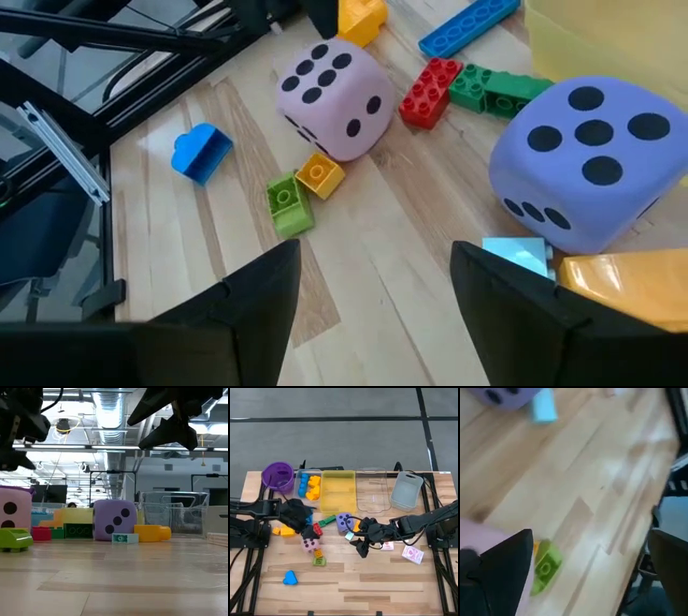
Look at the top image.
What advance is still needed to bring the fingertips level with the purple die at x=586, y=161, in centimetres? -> 8.0 cm.
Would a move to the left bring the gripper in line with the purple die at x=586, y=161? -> No.
